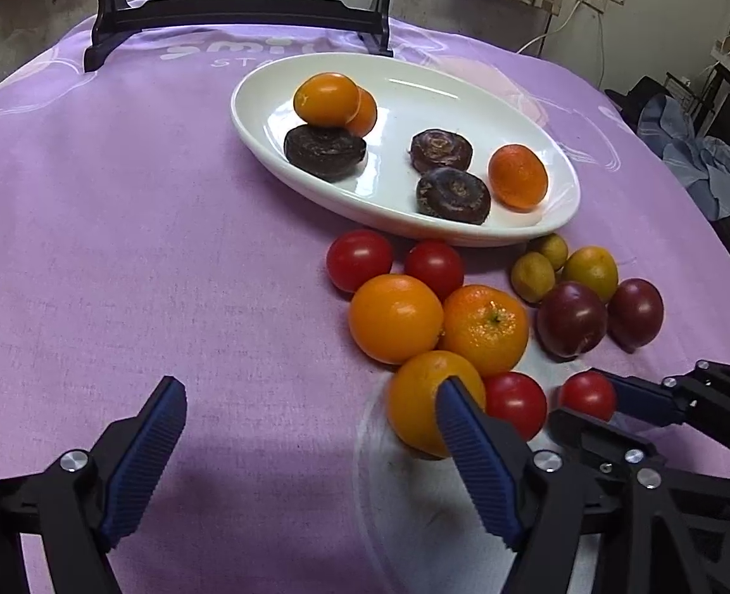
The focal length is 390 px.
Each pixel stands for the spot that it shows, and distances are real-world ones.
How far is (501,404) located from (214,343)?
0.120 metres

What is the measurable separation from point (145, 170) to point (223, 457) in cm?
18.1

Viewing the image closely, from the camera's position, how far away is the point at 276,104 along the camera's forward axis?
0.854 feet

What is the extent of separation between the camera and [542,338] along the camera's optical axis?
7.28 inches

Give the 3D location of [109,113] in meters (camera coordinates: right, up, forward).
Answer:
(-0.199, 0.147, 0.236)

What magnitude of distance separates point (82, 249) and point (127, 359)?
7.4cm

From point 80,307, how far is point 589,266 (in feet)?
0.875

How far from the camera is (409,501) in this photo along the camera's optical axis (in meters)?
0.133

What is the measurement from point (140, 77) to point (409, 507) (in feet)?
1.285

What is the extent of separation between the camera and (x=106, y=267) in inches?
6.29

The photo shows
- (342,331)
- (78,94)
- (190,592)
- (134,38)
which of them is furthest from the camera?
(134,38)

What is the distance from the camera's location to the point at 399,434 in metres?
0.136

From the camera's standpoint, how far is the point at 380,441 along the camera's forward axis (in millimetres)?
146

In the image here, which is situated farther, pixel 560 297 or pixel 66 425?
pixel 560 297

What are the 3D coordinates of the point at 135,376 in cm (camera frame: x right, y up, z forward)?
(-9.1, -3.3, 13.5)

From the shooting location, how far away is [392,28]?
1.571 ft

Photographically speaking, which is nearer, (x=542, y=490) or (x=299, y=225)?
(x=542, y=490)

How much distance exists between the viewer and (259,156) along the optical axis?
0.598 feet

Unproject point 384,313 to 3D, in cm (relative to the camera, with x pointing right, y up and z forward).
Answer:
(0.8, -0.6, 15.1)

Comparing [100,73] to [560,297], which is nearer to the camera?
[560,297]

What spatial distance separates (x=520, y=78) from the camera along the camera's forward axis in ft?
1.463

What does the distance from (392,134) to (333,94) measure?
0.089 meters

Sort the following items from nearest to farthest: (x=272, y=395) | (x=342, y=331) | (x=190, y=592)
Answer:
(x=190, y=592) → (x=272, y=395) → (x=342, y=331)
